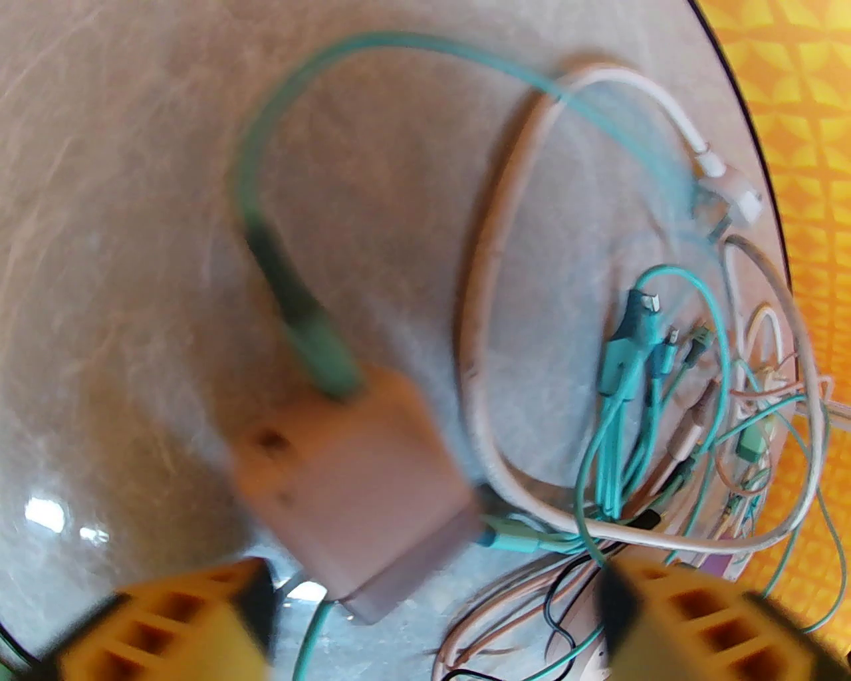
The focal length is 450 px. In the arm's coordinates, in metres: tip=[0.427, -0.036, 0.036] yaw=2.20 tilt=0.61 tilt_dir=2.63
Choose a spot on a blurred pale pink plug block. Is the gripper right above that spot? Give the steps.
Blurred pale pink plug block: at (358, 479)
Spot straight below the gripper: (401, 562)
Error right in the picture ≈ -0.010 m
Error up in the picture ≈ 0.024 m
Picture right, in the arm's axes = (cos(yaw), sin(yaw)) = (cos(2.20), sin(2.20)) = (-0.589, 0.808)
Picture up, in the arm's axes = (-sin(yaw), cos(yaw)) = (-0.808, -0.589)
Move = error right · picture right + error up · picture up = -0.010 · (-0.589, 0.808) + 0.024 · (-0.808, -0.589) = (-0.014, -0.022) m
Goal = tip + move = (0.427, -0.036) + (-0.014, -0.022) = (0.413, -0.058) m
Distance to move = √((-0.014)² + (-0.022)²) = 0.026 m
Lined up (within 0.02 m)? 0.026 ≥ 0.02, so no
